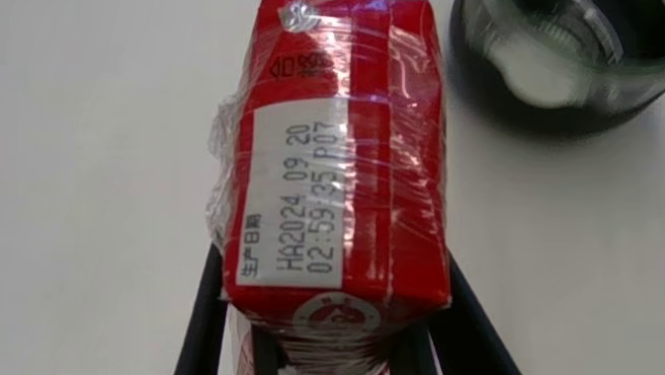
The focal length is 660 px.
Along the camera's viewing axis, the spot at (111, 198) is 22 cm out.
The distance from the camera to the spot at (545, 320) is 21 cm.
The z-distance from the camera to the spot at (72, 48) is 24 cm.
Along the camera's viewing axis, the spot at (434, 169) is 9 cm out.
